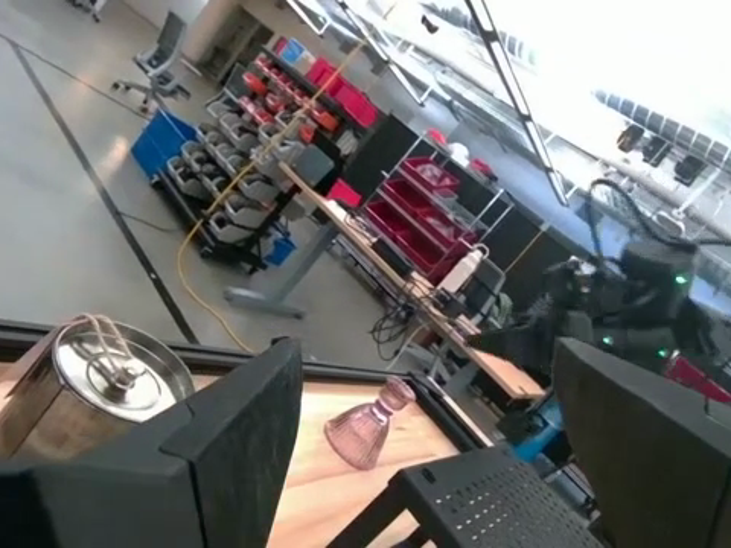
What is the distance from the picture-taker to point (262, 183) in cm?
373.3

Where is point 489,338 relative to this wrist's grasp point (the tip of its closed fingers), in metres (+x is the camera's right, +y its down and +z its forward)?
(0.118, 0.049, 0.412)

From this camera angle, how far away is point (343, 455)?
51.3 cm

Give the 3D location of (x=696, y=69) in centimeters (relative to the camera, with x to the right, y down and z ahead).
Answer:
(253.0, -156.5, 363.1)

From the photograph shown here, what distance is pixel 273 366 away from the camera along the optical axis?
0.296 ft

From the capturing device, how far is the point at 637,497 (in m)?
0.074

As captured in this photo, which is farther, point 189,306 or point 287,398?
point 189,306

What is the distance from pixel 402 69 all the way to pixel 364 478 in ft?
18.052

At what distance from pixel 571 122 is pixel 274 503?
16.999 feet

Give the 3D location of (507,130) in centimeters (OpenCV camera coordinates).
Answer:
(149.0, -150.1, 508.8)

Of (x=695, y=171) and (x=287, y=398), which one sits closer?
(x=287, y=398)

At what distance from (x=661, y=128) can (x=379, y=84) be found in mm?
2886

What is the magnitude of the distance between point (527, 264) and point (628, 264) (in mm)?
4495

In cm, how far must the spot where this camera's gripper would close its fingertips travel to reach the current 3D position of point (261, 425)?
4.3

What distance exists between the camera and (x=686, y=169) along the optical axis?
415.9cm

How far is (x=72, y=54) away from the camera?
190.33 inches

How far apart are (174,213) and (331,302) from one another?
63.06 inches

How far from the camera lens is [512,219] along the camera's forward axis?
15.881ft

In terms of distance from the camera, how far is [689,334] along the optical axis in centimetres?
46.8

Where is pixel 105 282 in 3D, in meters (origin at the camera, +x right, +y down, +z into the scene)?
(-1.307, 0.043, 2.537)

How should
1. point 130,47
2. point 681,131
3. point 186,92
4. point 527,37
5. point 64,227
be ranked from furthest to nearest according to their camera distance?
point 130,47, point 186,92, point 527,37, point 681,131, point 64,227

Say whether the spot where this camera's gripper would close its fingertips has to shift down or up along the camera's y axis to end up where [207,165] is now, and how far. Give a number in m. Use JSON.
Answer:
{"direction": "up", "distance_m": 0.862}

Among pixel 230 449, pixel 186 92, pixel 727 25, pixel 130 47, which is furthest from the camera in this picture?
pixel 130 47

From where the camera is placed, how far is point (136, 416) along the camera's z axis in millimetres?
241

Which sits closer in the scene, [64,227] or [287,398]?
[287,398]

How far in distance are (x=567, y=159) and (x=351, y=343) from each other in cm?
281.3

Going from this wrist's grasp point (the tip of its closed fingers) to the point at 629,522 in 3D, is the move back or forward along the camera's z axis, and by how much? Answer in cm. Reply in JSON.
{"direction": "back", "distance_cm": 3.3}
